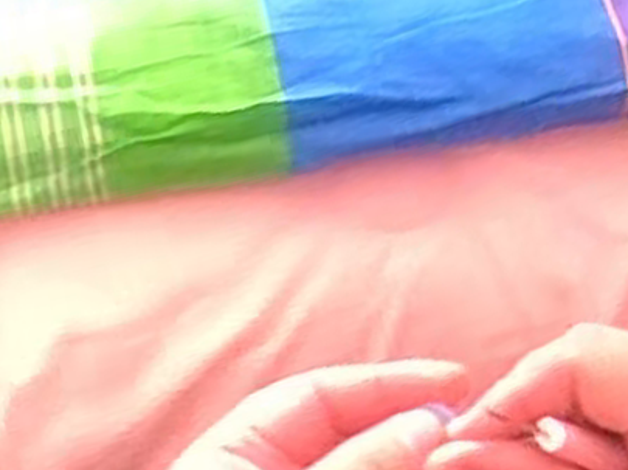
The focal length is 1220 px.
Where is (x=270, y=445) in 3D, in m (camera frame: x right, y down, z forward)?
(-0.012, 0.059, 0.344)

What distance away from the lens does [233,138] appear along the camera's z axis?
55.5 cm

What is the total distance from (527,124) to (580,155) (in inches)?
1.61

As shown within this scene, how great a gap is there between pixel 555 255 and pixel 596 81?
0.08 m

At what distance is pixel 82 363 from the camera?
554 millimetres

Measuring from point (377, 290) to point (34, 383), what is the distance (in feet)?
0.53

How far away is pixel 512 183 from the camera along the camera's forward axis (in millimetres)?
582

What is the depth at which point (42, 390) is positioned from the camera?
0.55m

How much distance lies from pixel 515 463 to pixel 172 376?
26.5cm

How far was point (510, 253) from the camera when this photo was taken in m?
0.57

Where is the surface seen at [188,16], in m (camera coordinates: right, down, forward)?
(-0.059, -0.103, 0.573)

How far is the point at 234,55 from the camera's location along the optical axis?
1.845ft

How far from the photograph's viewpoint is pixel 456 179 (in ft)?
1.91

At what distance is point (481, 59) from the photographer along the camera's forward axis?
55.6 centimetres

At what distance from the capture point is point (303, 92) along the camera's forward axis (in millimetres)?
551

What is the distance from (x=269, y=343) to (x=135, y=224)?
3.25 inches

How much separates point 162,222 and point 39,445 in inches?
4.47

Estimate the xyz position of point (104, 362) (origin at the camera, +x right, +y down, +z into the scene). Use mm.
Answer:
(-94, 57, 556)
